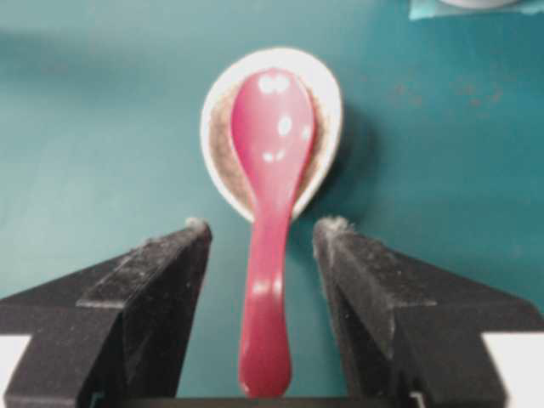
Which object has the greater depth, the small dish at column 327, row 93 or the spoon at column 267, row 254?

the small dish

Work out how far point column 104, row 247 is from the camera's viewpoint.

26.4 cm

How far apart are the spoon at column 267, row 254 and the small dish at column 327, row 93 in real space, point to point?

8.7 cm

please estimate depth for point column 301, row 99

24.8 cm

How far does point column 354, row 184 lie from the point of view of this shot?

25.0 cm

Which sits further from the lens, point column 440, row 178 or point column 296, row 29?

point column 296, row 29

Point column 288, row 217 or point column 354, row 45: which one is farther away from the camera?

point column 354, row 45

